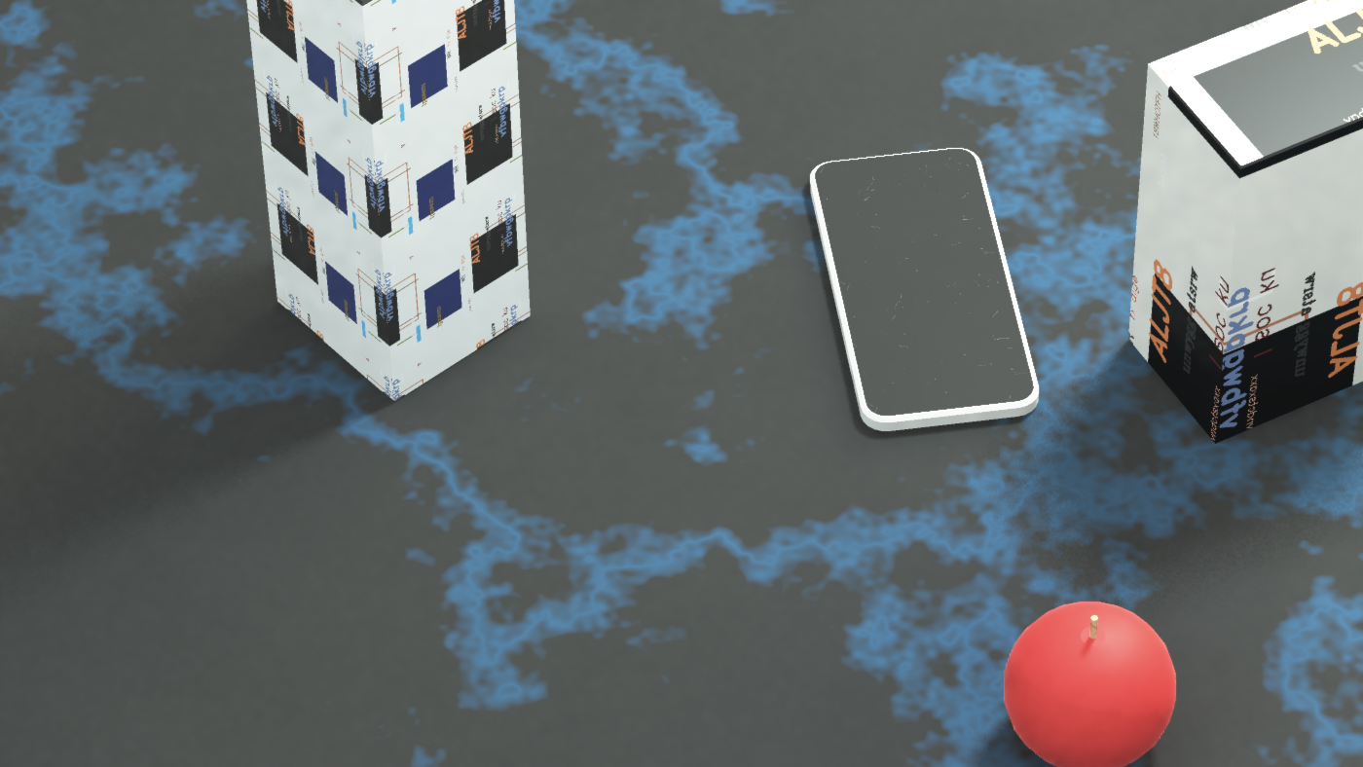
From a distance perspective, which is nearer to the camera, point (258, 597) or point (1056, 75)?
point (258, 597)

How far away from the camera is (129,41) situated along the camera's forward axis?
2.18m

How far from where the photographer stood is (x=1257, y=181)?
1915 mm

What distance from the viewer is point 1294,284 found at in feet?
6.46

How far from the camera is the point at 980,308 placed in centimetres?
205.6

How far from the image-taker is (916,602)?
1963 millimetres

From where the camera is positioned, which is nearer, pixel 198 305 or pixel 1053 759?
pixel 1053 759

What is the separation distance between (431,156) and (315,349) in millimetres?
130

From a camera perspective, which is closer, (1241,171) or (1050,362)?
(1241,171)

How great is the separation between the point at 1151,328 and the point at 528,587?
0.27 meters

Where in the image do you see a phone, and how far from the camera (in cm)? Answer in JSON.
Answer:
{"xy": [922, 290], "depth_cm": 206.3}

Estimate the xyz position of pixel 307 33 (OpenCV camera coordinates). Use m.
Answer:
(-0.139, -0.130, 1.928)

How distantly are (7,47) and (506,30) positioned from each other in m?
0.32

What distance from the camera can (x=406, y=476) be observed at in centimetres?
201.0

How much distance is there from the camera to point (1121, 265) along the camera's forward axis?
2082 millimetres

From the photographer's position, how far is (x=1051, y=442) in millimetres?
2018

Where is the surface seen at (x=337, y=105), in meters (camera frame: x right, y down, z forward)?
(-0.128, -0.104, 1.940)

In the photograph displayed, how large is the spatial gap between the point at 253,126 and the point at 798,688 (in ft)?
1.23
